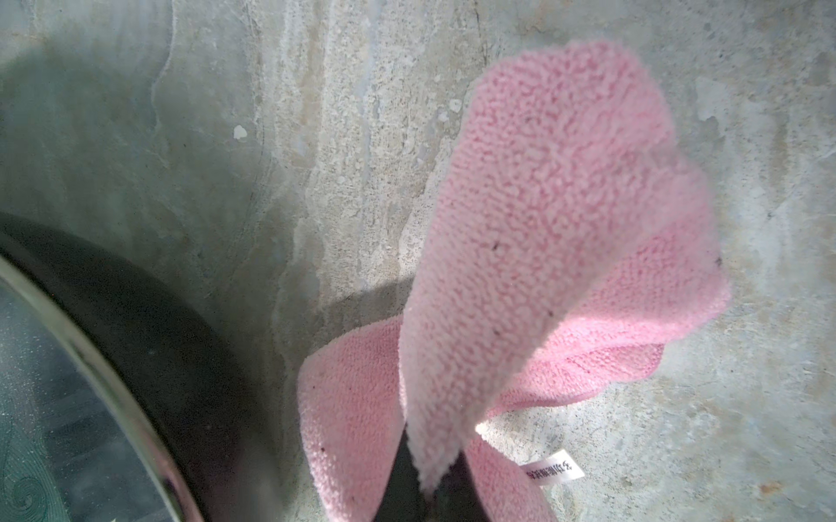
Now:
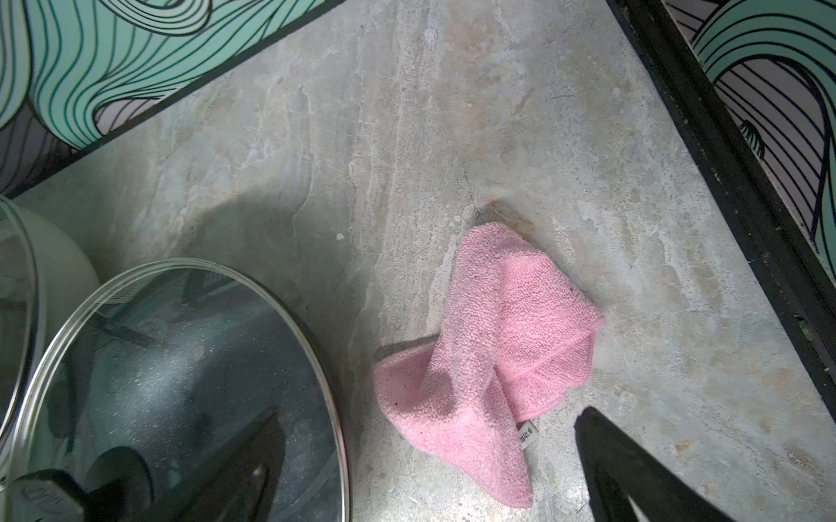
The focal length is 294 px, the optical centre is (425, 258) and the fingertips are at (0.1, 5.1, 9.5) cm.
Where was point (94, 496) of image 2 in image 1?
out of view
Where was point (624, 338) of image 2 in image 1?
[723, 336]
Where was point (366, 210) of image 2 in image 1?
[283, 81]
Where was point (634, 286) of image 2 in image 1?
[765, 251]
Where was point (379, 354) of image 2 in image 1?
[321, 333]
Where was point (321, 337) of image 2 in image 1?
[226, 306]
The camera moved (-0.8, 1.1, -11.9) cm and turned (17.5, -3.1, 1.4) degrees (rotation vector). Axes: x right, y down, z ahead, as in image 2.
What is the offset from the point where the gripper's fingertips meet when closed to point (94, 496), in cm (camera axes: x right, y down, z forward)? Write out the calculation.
Match in image 1: out of view, so can't triangulate
Depth ≈ 18.4 cm
Right of the camera ≈ -20.8 cm
Down from the camera ≈ 13.9 cm
Offset = (right, down, depth) − fingertips = (-20.8, 13.9, 18.4) − (0.1, 5.1, 9.5) = (-20.9, 8.8, 8.9) cm
Between the fingers? no
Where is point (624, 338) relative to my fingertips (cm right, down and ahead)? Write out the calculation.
Match in image 1: (723, 336)
Lens distortion: small
With the camera's turn undone = (723, 336) rotated by (-17.5, 3.1, -1.4) degrees = (809, 444)
Parallax in x = 809 − 624 = 185 px
Pixels from centre = 809 − 425 = 384 px
Depth = (focal length × move right − pixels from centre × move ahead) ÷ parallax = (294 × (-0.8) − 384 × (-11.9)) ÷ 185 = (-235.2 − (-4569.6)) ÷ 185 = 4334.4 ÷ 185 = 23.4 cm
Right of the camera ≈ 15.8 cm
Down from the camera ≈ 6.0 cm
Offset = (right, down, depth) − fingertips = (15.8, 6.0, 23.4) − (0.1, 5.1, 9.5) = (15.7, 0.9, 13.9) cm
Between the fingers? no
